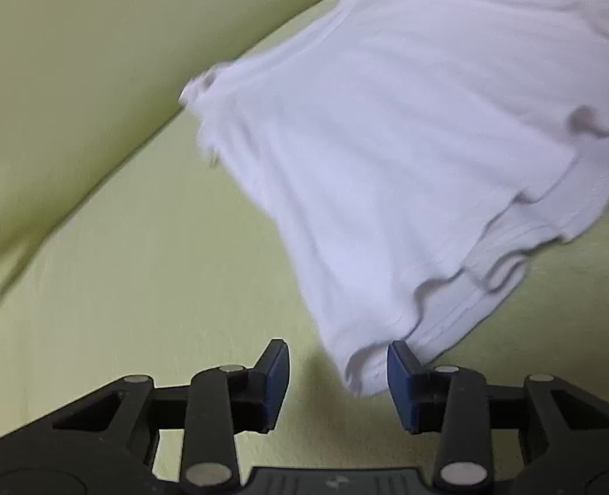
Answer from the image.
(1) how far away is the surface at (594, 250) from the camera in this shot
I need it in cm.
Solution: 16.4cm
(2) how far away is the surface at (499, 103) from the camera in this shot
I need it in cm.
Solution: 22.3cm
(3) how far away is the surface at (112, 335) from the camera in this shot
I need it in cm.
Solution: 33.5cm
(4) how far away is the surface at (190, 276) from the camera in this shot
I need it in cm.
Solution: 31.6cm
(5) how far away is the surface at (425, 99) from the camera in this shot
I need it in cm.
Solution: 25.6cm
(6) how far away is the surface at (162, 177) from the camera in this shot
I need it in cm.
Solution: 45.1cm
